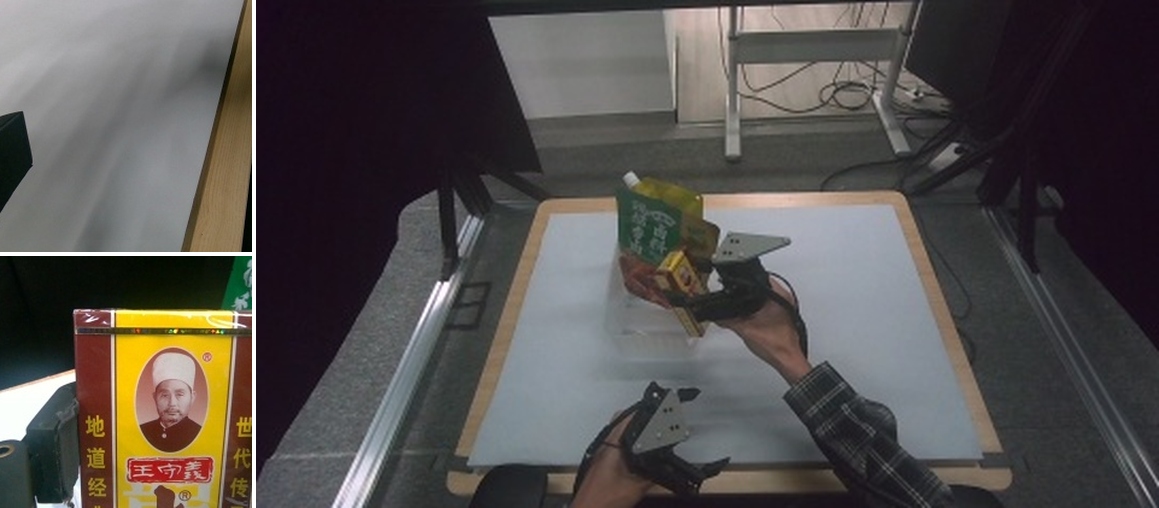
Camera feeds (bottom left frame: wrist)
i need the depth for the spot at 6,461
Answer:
About 64 millimeters.
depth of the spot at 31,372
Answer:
1248 millimeters or so.
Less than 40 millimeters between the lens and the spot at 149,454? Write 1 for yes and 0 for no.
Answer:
0
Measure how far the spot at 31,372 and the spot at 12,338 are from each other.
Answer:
About 190 millimeters.
